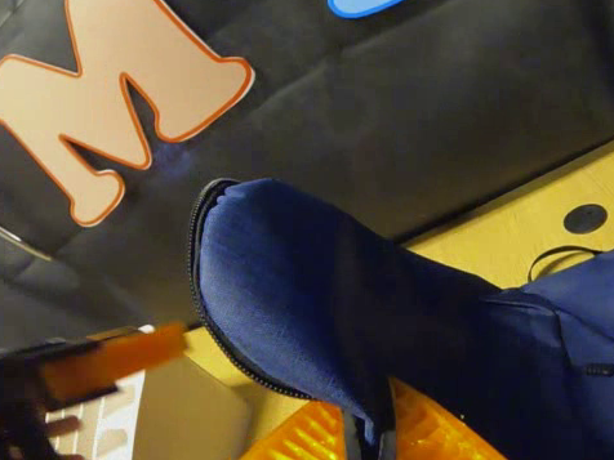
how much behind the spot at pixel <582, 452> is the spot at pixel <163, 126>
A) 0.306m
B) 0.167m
A)
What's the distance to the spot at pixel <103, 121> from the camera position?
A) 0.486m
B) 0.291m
A)
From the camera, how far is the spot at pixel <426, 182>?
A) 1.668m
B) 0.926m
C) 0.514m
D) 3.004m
C)
